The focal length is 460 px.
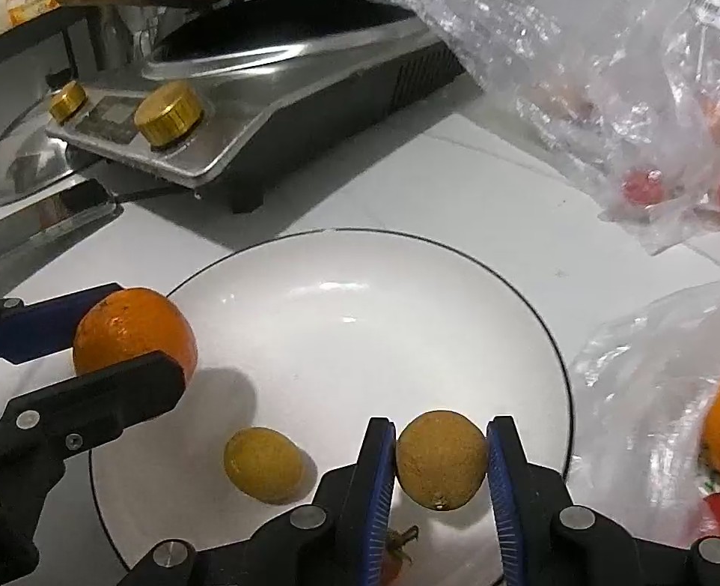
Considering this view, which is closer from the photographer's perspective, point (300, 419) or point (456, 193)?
point (300, 419)

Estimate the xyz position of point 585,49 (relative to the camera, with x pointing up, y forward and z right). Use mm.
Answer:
(158, 238, 136)

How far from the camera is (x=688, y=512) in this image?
9.9 centimetres

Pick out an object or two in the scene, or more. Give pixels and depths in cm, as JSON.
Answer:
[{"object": "yellow fruit", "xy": [263, 464], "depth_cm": 13.6}, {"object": "small brown-yellow fruit", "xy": [441, 460], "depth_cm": 10.5}]

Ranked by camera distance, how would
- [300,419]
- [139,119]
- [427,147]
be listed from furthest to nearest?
[427,147] > [139,119] > [300,419]

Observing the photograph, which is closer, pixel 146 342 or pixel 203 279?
pixel 146 342

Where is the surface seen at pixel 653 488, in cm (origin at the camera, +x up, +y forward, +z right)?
(-5.2, 9.6, 7.6)

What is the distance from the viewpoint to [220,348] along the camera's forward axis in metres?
0.20

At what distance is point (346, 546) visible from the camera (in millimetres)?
74

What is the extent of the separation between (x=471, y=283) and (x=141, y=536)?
0.16 m

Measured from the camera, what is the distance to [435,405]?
172 mm

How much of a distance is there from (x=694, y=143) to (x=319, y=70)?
9.41 inches

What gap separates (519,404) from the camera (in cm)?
15.0

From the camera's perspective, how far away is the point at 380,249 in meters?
0.21

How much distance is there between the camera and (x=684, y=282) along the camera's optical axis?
0.21m

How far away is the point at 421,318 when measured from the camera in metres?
0.20

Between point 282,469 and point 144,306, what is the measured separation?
66mm

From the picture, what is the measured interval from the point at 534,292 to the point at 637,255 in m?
0.08
